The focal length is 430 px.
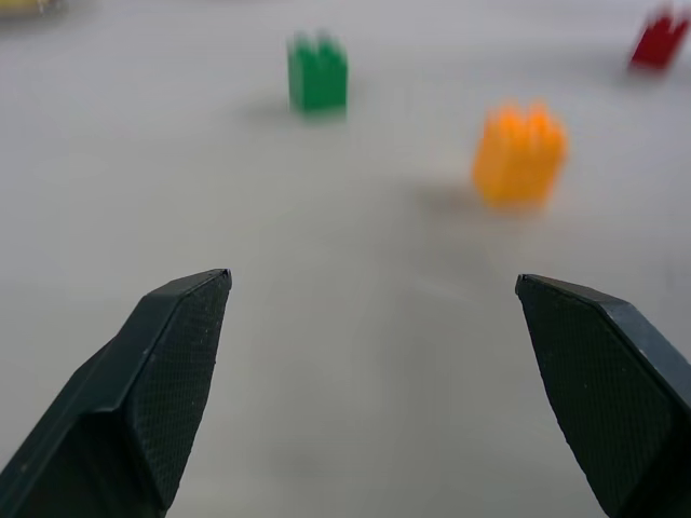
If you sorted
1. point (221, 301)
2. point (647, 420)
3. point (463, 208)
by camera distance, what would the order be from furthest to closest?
point (463, 208)
point (221, 301)
point (647, 420)

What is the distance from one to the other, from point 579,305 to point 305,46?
252 mm

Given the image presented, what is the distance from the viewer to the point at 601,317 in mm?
70

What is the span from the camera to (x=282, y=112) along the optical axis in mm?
267

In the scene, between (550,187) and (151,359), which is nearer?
(151,359)

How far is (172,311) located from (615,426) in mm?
74

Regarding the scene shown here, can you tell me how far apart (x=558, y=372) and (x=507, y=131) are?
14.9cm

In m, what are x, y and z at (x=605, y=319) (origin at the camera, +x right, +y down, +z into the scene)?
(0.043, 0.010, 0.070)

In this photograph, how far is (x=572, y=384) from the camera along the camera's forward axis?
0.256 ft

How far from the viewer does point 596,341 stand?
71 mm

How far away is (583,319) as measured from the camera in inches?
2.92

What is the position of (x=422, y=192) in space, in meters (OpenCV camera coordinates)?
(0.038, -0.034, 0.211)

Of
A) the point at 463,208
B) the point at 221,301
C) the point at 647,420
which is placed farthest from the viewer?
the point at 463,208

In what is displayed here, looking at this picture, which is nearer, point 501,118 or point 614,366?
point 614,366

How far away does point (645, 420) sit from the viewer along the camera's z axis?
61mm

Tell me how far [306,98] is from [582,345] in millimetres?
239

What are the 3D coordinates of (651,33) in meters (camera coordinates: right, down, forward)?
(0.254, -0.189, 0.349)

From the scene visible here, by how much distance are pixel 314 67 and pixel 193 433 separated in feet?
0.80

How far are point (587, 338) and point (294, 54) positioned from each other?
257 mm

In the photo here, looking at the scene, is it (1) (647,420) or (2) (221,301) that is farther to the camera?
(2) (221,301)

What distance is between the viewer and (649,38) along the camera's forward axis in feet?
1.15

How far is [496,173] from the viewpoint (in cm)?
20.7

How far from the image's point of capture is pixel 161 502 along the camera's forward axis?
65 millimetres
